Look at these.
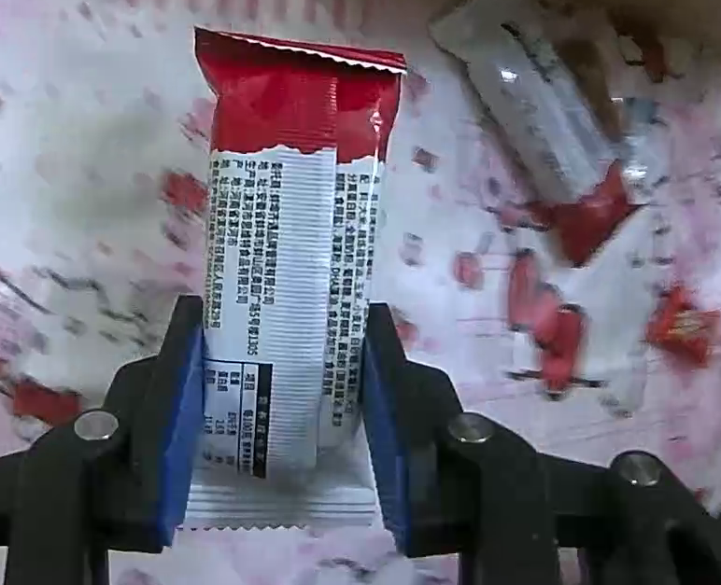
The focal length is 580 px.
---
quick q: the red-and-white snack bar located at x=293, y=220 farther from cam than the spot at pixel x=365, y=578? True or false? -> False.
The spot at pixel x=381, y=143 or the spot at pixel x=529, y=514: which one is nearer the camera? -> The spot at pixel x=529, y=514.
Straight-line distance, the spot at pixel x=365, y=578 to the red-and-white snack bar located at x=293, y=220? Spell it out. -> Thirteen centimetres.
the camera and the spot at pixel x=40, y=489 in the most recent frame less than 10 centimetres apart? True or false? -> True.
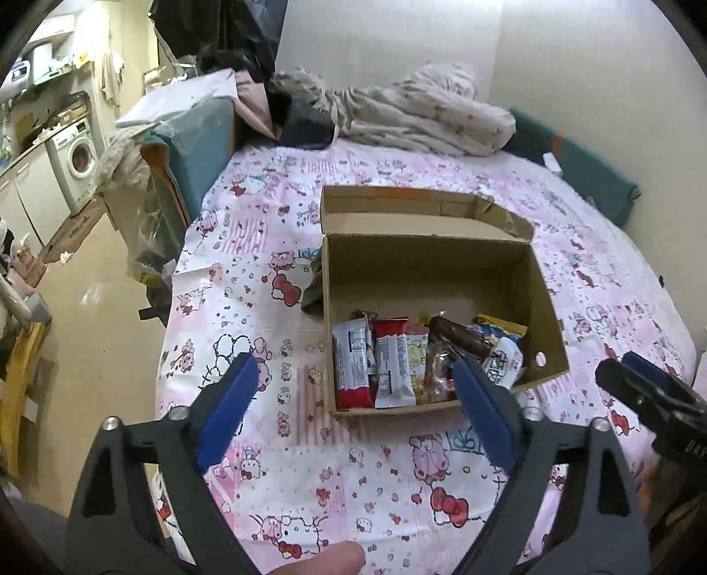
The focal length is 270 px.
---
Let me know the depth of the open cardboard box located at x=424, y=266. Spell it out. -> Thirty-five centimetres.
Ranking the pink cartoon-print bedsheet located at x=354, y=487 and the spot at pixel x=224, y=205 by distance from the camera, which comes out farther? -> The spot at pixel x=224, y=205.
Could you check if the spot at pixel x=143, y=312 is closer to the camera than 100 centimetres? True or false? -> True.
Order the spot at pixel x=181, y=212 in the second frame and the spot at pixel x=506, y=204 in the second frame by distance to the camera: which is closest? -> The spot at pixel x=181, y=212 in the second frame.
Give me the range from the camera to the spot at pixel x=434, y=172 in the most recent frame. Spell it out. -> Seventy-six centimetres.
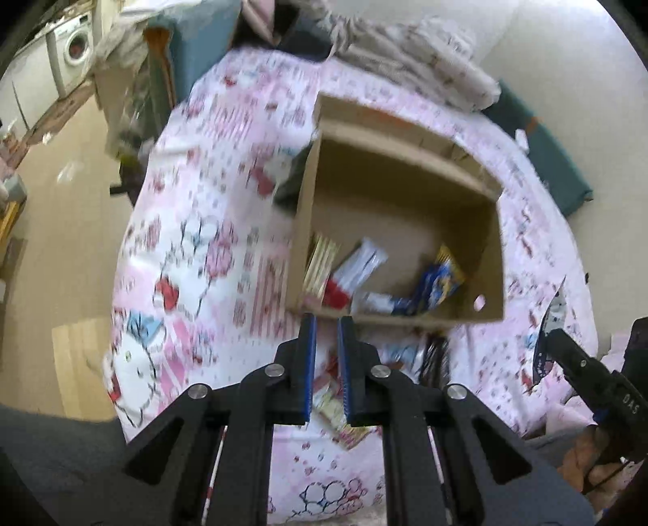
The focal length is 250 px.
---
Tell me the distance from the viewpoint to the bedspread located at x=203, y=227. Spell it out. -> Thirty centimetres.
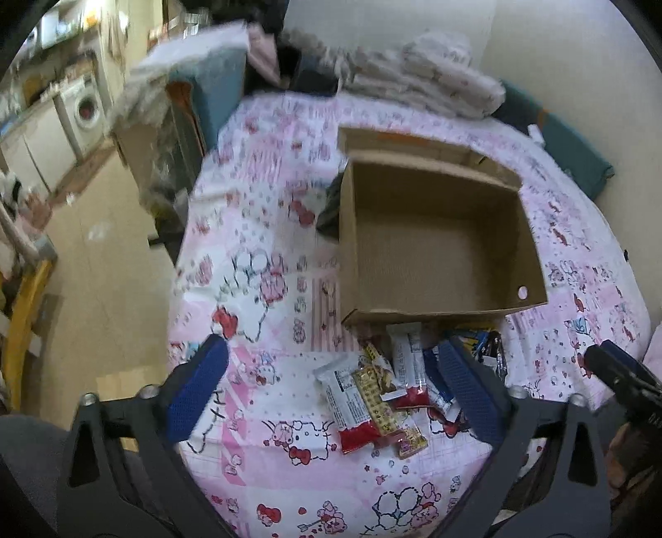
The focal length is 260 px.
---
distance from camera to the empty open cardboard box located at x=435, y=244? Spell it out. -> Thirty-eight centimetres.
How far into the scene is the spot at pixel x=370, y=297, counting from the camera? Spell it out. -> Thirty-three centimetres.
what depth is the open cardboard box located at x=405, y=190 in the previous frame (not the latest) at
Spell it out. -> Thirty-three centimetres.
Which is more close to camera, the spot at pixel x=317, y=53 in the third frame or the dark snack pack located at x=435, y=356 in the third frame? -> The dark snack pack located at x=435, y=356 in the third frame.
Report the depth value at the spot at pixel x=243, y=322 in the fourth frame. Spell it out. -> Thirty centimetres.
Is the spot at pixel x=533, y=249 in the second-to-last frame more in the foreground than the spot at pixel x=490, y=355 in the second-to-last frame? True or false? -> False.
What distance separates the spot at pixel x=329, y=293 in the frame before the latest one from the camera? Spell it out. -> Thirty centimetres.
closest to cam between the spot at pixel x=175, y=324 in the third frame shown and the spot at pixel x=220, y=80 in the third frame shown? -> The spot at pixel x=175, y=324 in the third frame shown.
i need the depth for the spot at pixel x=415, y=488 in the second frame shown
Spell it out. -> Twenty-three centimetres.
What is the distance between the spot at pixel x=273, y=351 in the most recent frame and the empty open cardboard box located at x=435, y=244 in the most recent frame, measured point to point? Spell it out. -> Twenty-eight centimetres.
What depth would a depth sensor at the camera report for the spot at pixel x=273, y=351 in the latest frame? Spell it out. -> Twenty-eight centimetres.
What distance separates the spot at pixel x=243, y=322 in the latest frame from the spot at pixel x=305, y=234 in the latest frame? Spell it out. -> Seventeen centimetres.
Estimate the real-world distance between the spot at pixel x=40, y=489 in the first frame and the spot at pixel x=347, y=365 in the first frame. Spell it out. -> Six centimetres.
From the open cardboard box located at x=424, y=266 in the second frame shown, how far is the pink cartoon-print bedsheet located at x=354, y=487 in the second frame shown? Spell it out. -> Twenty-eight centimetres.
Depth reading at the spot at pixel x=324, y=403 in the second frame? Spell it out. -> Thirty centimetres.
